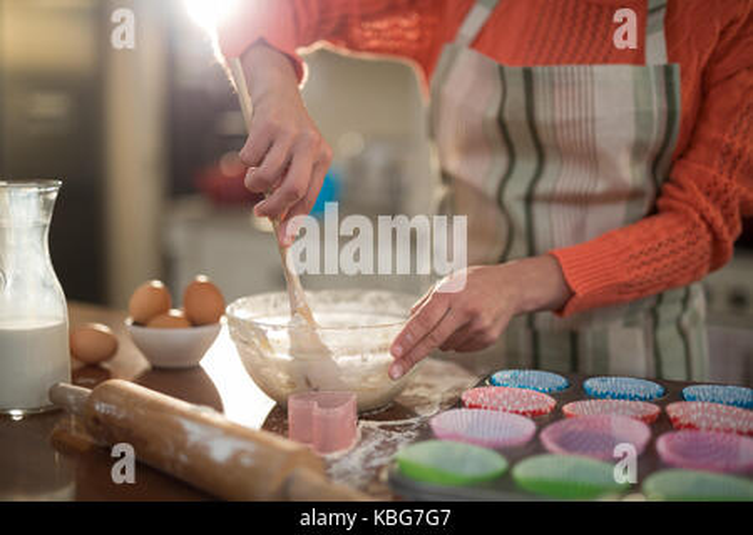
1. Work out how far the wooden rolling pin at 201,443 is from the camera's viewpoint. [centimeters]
I'd say 93.7 centimetres.
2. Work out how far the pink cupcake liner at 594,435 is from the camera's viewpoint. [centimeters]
I'd say 96.7 centimetres.
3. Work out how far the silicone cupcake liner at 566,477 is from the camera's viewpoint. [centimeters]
I'd say 89.4 centimetres.
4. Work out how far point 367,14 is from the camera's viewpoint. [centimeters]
I'd say 156.0 centimetres.
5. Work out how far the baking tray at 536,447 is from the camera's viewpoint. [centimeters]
I'd say 96.0 centimetres.
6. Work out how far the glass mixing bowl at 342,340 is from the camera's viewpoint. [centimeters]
I'd say 110.1 centimetres.
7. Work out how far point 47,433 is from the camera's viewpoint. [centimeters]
I'd say 107.2 centimetres.
